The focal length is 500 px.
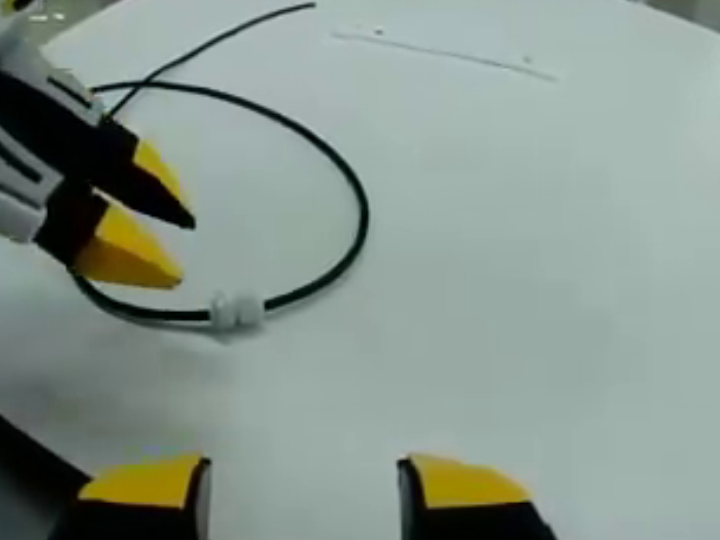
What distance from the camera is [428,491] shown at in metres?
0.090

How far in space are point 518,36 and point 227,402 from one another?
63.6cm

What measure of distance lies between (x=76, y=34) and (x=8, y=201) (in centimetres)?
68.0

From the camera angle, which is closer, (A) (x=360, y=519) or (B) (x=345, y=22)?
(A) (x=360, y=519)

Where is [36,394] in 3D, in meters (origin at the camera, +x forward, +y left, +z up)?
(0.245, 0.190, -0.078)

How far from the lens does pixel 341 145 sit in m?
0.424

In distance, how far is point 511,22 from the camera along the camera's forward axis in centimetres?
68.7

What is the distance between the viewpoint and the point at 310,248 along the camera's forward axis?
339mm

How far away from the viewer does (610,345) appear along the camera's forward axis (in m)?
0.293

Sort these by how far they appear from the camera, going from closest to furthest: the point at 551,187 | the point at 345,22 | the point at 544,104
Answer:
the point at 551,187 < the point at 544,104 < the point at 345,22

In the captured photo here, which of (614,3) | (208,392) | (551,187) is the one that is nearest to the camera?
(208,392)

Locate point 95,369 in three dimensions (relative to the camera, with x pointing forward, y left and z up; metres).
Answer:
(0.263, 0.156, -0.061)

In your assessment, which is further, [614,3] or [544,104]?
[614,3]

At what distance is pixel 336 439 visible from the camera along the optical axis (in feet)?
0.813

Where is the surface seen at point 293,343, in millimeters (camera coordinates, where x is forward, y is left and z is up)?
(288, 38, -43)

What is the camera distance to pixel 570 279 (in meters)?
0.330

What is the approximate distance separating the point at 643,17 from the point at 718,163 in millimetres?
583

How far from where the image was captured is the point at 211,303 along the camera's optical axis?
0.995 feet

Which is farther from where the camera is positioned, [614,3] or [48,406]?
[614,3]

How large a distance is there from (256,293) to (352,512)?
142 millimetres

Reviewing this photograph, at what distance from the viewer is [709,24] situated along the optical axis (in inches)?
88.90

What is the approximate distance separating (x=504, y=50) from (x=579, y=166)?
261 millimetres

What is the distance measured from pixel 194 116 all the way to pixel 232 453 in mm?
340
